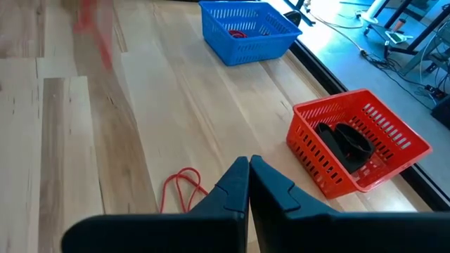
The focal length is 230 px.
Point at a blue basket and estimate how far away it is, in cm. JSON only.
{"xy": [252, 17], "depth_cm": 44.8}
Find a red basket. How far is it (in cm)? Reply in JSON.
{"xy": [355, 108], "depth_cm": 33.7}
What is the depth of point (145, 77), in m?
0.309
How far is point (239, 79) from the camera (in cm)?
35.9
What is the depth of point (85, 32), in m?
0.338
